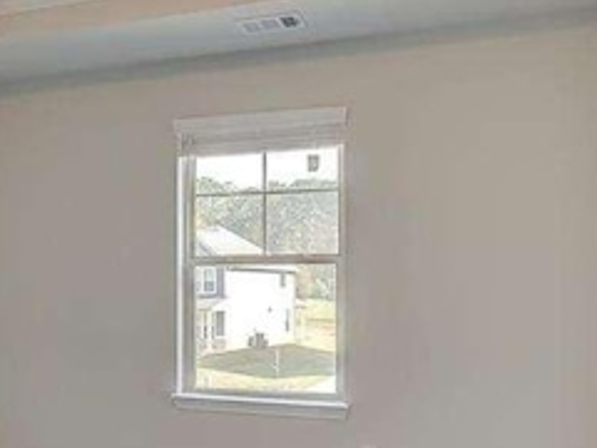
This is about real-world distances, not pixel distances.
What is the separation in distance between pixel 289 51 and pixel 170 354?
1686 mm

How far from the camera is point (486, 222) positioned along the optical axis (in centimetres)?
387

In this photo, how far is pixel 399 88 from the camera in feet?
13.2

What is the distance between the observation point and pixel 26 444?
172 inches

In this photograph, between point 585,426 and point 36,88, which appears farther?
point 36,88

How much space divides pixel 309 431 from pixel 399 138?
4.92 ft

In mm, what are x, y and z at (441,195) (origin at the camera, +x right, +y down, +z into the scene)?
(641, -123, 3932)

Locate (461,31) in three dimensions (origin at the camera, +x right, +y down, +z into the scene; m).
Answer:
(0.71, -0.87, 3.95)

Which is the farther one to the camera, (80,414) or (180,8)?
(80,414)

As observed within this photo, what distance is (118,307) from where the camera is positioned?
4.30 m

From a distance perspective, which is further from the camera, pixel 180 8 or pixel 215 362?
pixel 215 362

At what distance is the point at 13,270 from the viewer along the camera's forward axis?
175 inches

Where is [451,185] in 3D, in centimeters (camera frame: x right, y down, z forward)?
(68, -17, 392)

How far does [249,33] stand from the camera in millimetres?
3894

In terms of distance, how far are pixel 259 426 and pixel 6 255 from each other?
5.86ft

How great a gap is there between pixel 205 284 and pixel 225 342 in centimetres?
33

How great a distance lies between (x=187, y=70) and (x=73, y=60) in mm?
609

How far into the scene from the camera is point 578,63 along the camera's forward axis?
3.83 metres

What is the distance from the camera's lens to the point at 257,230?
167 inches

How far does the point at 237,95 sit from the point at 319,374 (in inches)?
58.9

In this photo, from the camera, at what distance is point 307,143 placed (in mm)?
4142
